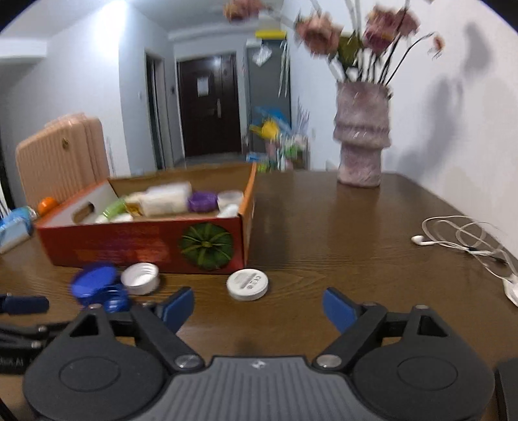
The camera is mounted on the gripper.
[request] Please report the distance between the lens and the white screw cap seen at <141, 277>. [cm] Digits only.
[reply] 23.5
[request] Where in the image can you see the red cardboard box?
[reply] <129, 243>
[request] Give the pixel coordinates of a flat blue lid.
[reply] <94, 280>
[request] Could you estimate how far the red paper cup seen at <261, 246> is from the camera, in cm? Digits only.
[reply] not in view
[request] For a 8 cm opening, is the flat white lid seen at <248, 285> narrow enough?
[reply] yes
